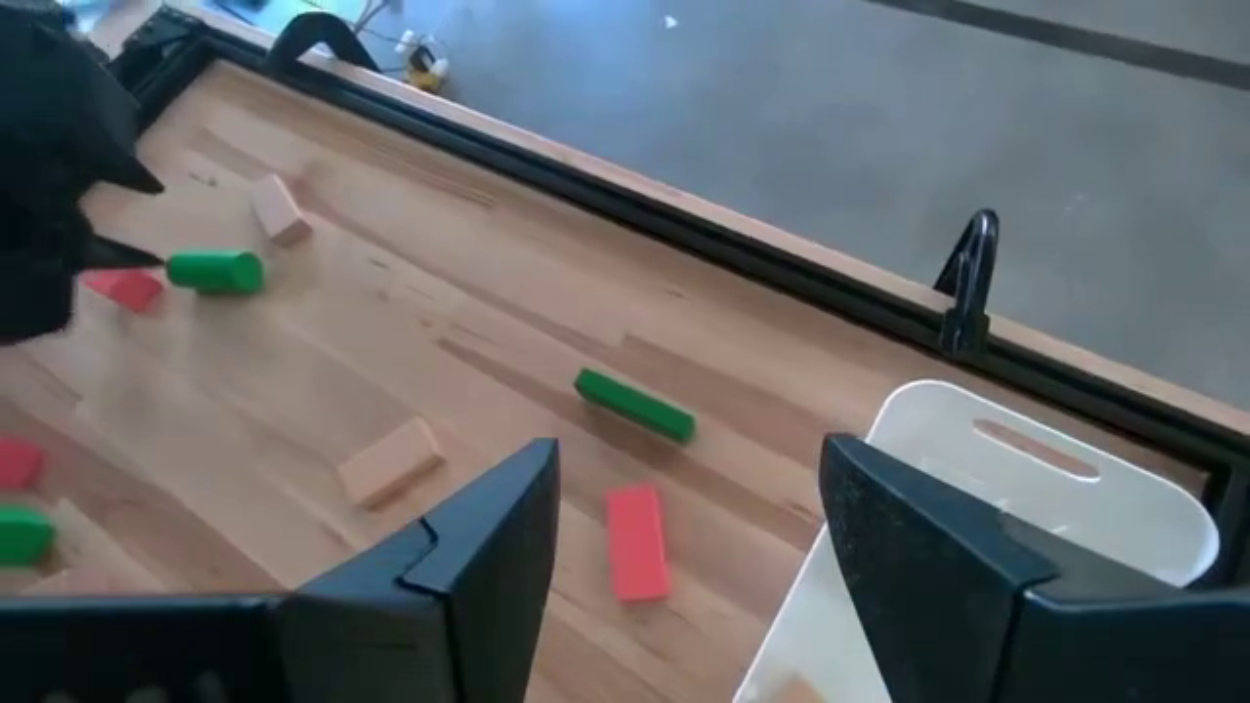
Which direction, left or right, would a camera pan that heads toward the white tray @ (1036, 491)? Right
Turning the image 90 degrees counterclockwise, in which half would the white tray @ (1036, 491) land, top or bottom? Top
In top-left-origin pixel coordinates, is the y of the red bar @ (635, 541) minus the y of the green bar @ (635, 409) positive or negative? Positive
